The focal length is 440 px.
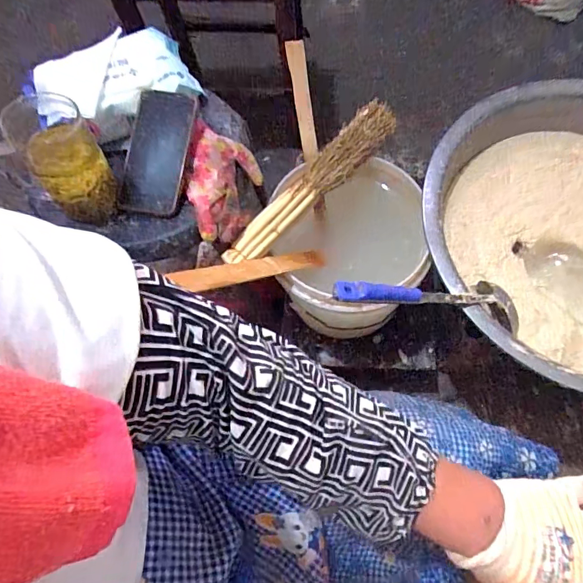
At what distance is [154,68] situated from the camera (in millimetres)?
611

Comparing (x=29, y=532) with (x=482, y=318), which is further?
(x=482, y=318)

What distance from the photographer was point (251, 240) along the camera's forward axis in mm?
608

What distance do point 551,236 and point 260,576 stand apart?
64.1 cm

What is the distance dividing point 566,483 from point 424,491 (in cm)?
14.2

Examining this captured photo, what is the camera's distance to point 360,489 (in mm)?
293

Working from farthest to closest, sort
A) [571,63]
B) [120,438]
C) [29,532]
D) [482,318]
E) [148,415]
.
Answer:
[571,63], [482,318], [148,415], [120,438], [29,532]

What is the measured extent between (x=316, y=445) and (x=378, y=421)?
0.045 m

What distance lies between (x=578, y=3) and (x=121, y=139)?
1.442 meters

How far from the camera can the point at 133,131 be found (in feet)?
2.040

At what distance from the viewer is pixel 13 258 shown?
20.0cm

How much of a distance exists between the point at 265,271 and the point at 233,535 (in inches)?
12.52

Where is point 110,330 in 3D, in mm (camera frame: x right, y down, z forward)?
(-82, 18, 215)

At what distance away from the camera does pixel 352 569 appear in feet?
1.400

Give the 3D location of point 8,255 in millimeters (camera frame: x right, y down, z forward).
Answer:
(-115, -15, 199)

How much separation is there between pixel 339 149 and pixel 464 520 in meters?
0.507

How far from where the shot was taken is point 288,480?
286mm

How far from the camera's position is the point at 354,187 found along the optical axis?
73.4 cm

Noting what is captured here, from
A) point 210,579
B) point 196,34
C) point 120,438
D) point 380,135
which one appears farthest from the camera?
point 196,34

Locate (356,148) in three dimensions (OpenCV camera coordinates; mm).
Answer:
(97, -208, 642)

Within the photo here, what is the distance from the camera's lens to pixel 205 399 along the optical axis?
26.2 centimetres

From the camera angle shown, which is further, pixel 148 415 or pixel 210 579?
pixel 210 579

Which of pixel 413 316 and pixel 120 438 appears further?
pixel 413 316
